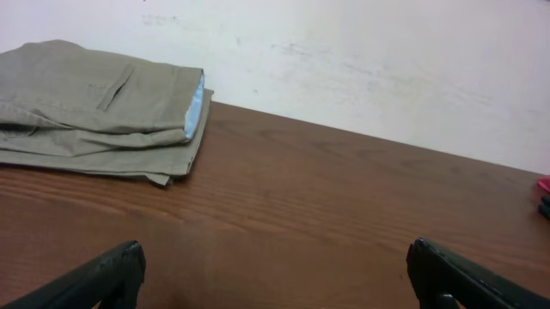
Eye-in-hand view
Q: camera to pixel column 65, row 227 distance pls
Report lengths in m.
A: It's 0.266 metres away.
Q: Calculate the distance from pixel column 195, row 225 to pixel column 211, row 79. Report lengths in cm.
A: I get 35.7 centimetres.
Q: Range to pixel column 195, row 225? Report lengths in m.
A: I'd say 0.311 metres.
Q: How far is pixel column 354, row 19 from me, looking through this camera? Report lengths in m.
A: About 0.530 metres.
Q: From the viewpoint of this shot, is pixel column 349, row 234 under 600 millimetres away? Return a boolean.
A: true
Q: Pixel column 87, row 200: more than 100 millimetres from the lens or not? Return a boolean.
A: true
